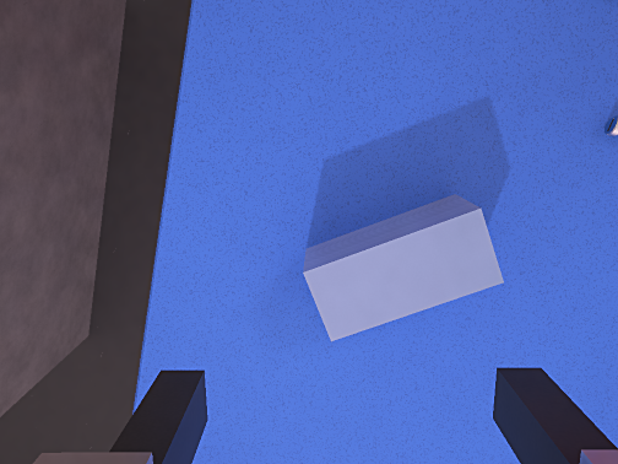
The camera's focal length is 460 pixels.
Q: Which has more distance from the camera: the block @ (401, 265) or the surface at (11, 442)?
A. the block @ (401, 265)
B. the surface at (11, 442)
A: B
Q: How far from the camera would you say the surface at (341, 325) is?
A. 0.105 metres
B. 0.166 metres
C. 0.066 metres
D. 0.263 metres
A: D
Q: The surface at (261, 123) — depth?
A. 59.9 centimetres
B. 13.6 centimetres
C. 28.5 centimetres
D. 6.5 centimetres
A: C
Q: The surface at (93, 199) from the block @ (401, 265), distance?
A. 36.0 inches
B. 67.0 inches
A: A
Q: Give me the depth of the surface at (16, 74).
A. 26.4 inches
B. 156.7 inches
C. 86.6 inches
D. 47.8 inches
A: A
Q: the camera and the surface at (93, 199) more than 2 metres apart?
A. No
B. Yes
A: A
